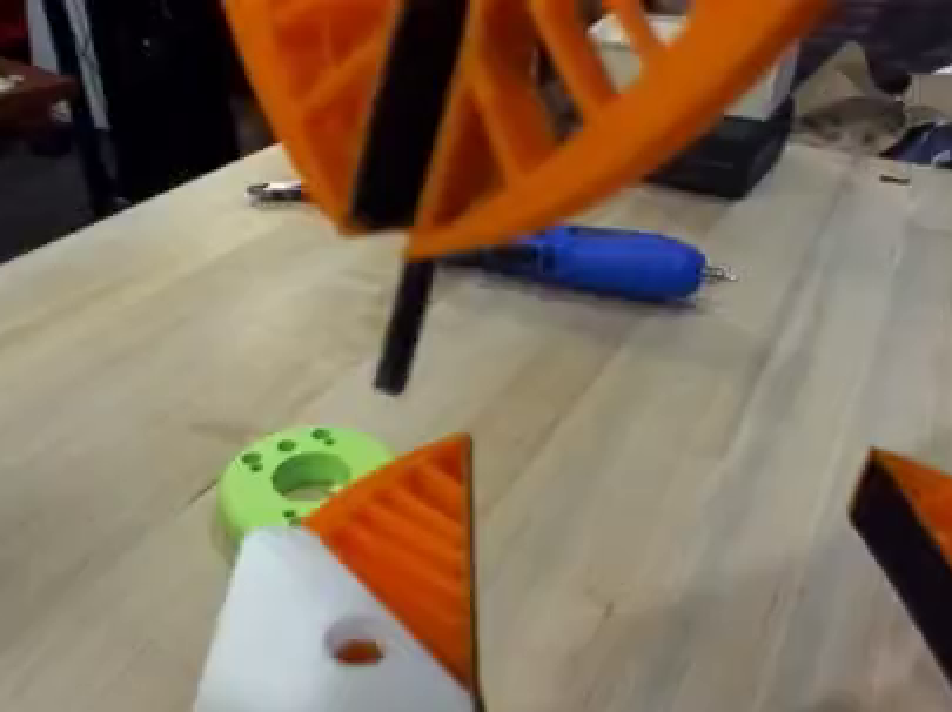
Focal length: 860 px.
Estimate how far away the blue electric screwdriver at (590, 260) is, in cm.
59.2
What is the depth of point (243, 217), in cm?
73.7
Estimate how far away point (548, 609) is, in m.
0.38
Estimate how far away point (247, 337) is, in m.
0.57
